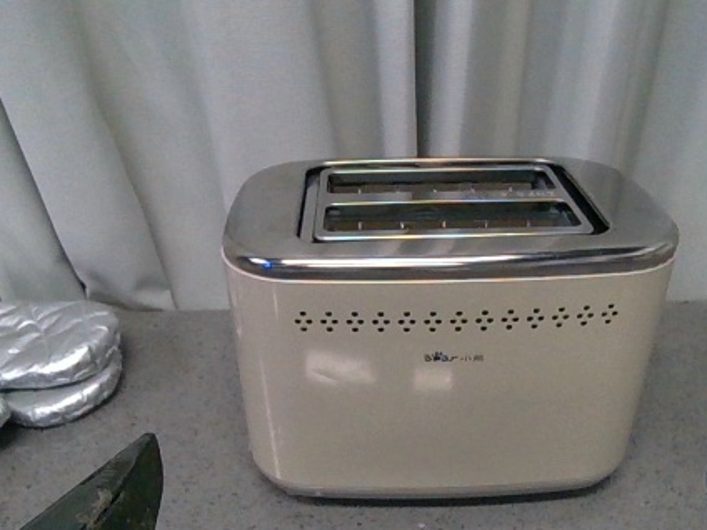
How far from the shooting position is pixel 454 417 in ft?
1.231

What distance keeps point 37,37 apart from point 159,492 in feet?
1.648

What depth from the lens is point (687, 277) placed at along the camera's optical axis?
63.4 cm

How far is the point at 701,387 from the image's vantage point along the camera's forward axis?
0.522 metres

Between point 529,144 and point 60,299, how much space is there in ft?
1.499

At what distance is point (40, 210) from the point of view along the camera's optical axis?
0.584 meters

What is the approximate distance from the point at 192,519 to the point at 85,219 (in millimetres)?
288

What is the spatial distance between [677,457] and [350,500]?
0.763 ft

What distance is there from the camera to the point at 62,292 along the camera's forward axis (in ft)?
2.034

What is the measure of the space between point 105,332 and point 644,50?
0.504 meters

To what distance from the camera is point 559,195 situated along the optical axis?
40.0 centimetres

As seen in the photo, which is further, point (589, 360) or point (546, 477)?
point (546, 477)

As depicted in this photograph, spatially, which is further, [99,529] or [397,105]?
[397,105]

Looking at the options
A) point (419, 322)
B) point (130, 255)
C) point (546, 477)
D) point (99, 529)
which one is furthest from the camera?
point (130, 255)

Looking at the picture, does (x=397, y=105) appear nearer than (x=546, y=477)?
No

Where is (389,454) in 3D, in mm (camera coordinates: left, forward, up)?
(-21, 388, -112)

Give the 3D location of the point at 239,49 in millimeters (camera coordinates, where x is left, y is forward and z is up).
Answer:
(87, 520, 165)

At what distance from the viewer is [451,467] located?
394 mm

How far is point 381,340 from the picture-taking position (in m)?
0.348

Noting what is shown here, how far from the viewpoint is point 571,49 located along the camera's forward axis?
0.556 metres

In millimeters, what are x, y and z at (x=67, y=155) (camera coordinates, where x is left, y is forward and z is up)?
(233, 549, 88)

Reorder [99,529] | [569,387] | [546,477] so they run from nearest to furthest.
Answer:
1. [99,529]
2. [569,387]
3. [546,477]

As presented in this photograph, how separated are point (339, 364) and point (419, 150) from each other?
29.2 centimetres
